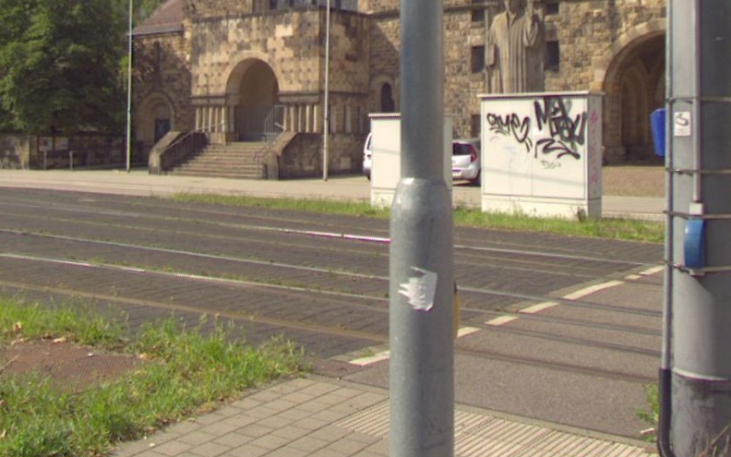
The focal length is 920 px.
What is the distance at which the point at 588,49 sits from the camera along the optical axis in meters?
34.1

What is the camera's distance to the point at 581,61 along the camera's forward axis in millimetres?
34379

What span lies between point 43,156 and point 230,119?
34.4 feet

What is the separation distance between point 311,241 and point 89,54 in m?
33.8

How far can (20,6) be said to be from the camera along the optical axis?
46617 mm

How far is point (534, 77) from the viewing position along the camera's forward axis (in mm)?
35403

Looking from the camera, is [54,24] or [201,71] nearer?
[201,71]

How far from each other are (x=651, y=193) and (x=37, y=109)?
1122 inches

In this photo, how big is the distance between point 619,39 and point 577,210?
66.5 ft

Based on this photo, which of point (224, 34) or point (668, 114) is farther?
point (668, 114)

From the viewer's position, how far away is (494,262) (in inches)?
438

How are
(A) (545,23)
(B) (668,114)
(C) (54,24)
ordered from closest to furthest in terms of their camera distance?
(A) (545,23) → (C) (54,24) → (B) (668,114)

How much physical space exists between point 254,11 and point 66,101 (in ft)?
32.6

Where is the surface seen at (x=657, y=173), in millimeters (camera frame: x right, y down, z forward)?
(9969, -1901, 32535)

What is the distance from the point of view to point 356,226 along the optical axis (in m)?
15.2

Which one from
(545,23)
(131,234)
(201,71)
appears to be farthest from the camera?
(201,71)

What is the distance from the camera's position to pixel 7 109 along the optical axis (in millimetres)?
43308

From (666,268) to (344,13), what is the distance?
95.3 ft

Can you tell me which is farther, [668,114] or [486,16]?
[668,114]

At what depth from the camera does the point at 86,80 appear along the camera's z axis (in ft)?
147

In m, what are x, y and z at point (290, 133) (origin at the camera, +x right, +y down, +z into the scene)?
(-3.14, -3.84, 38.02)

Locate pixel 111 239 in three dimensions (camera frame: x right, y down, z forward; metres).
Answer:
(-3.58, 0.16, 12.81)

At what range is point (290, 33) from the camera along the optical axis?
123 feet
